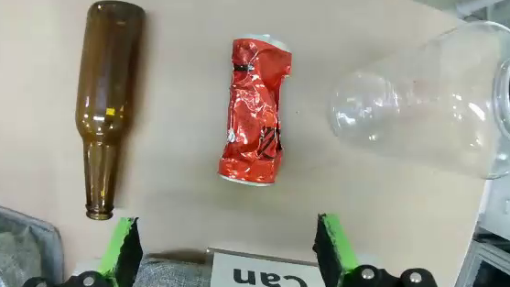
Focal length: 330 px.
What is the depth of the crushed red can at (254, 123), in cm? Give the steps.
Physical span ~ 11.7 cm
Edges: (247, 182), (264, 40)
Span in pixels = sqrt((264 - 247)**2 + (182 - 40)**2) = 143 px
Depth = focal length * physical span / span in pixels = 330 * 11.7 / 143 = 27.0 cm
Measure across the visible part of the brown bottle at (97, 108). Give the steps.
Physical span ~ 5.2 cm
Edges: (76, 106), (133, 113)
Span in pixels = sqrt((133 - 76)**2 + (113 - 106)**2) = 57 px
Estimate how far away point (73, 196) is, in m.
0.320
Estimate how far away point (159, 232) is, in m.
0.321
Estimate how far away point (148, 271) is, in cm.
28.4
